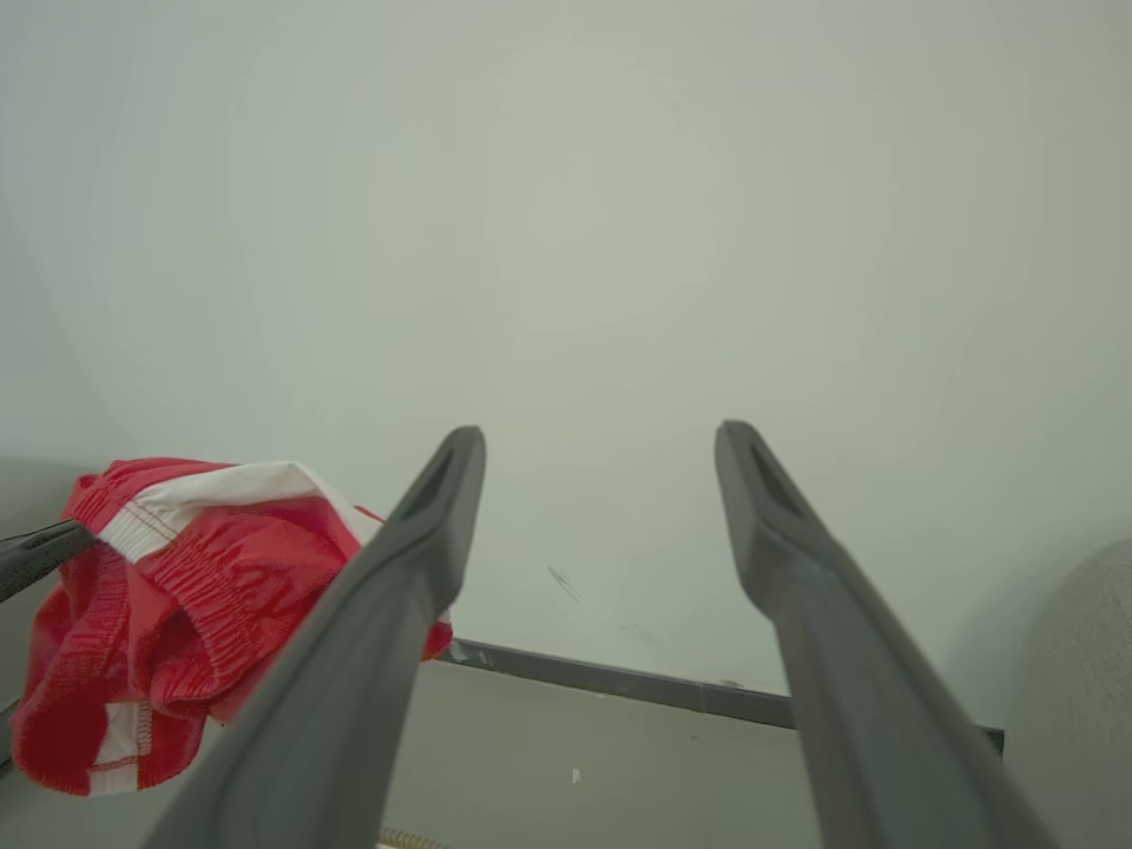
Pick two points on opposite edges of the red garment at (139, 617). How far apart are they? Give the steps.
Real size: about 14.6 cm
Opposite edges: (23, 770), (259, 463)
Size in pixels = sqrt((259 - 23)^2 + (770 - 463)^2) = 387 px
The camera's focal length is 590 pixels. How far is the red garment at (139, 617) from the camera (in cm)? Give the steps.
Depth = focal length * real size / size in pixels = 590 * 14.6 / 387 = 22.3 cm
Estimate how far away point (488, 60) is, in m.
0.445
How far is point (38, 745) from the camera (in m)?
0.215
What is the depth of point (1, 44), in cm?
58.6
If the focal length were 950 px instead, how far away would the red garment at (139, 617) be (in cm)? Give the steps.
Depth = focal length * real size / size in pixels = 950 * 14.6 / 387 = 35.8 cm
